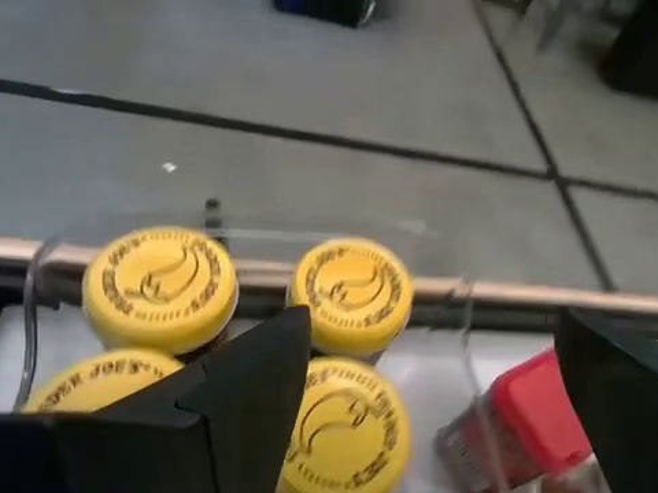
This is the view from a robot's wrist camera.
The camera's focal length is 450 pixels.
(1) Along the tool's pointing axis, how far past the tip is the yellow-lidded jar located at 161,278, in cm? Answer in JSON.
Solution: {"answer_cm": 4.4}
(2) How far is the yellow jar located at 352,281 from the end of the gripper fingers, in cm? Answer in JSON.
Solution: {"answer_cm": 7.3}
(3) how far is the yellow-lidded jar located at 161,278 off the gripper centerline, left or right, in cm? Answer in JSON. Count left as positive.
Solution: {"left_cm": 9.2}
